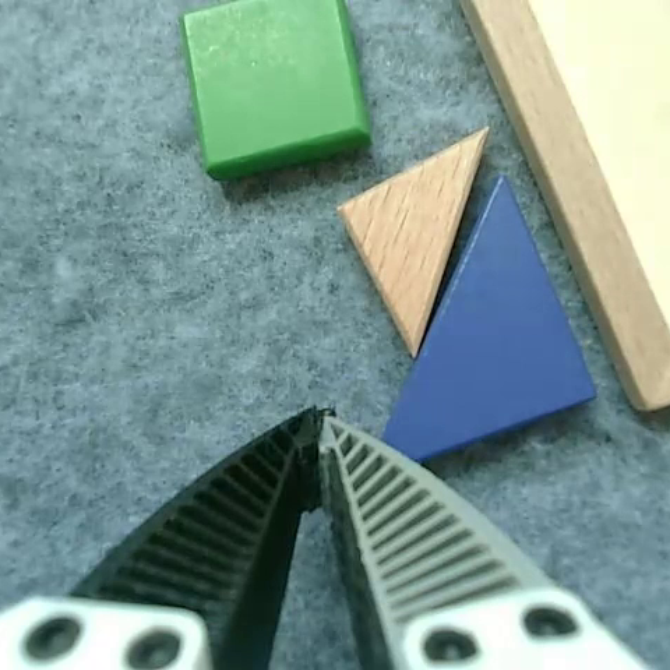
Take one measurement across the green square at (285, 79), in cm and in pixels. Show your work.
Physical span ≈ 3.4 cm
Edge pixels: (193, 96), (358, 66)
Apparent span = √((358 − 193)² + (96 − 66)²) = 168 px
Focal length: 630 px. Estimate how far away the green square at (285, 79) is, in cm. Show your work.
Depth = focal length × physical span ÷ apparent span = 630 × 3.4 ÷ 168 = 12.8 cm
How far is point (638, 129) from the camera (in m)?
0.125
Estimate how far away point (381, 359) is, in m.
0.132
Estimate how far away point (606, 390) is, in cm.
12.6
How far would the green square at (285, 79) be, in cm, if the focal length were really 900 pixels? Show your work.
Depth = focal length × physical span ÷ apparent span = 900 × 3.4 ÷ 168 = 18.2 cm
